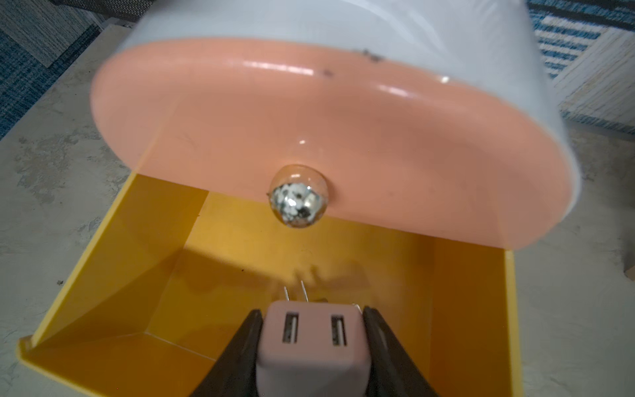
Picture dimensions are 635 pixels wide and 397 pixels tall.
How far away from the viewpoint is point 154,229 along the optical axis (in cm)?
16.3

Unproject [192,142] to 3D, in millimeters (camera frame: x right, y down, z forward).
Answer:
(-48, -20, 88)

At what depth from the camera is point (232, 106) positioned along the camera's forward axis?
6.7cm

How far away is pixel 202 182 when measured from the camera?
0.391 feet

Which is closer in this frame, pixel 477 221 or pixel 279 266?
pixel 477 221

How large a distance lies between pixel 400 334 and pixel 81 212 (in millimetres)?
433

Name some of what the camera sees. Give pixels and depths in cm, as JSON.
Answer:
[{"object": "open yellow drawer", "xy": [113, 247], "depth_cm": 13.8}]

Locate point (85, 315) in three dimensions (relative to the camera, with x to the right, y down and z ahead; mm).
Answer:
(-131, 63, 128)

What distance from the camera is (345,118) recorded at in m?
0.061

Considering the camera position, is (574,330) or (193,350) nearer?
(193,350)

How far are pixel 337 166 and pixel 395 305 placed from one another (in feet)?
0.504

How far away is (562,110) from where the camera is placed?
0.366 metres

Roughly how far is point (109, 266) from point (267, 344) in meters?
0.127

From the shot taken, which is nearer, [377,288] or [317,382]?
[317,382]

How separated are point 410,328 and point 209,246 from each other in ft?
0.594

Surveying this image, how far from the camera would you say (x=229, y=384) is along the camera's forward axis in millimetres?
60

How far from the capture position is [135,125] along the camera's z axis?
0.281 feet

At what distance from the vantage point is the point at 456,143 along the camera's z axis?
60 millimetres
